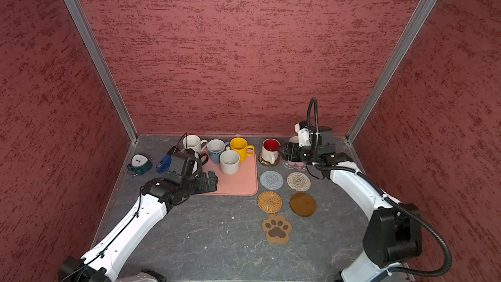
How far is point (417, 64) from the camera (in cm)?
82.8
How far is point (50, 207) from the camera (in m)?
0.71
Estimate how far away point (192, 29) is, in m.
0.84
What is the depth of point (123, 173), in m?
1.15
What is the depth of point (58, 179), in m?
0.74
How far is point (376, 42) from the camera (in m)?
0.88
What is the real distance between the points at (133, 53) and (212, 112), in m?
0.42
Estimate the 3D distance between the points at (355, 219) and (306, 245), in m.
0.25
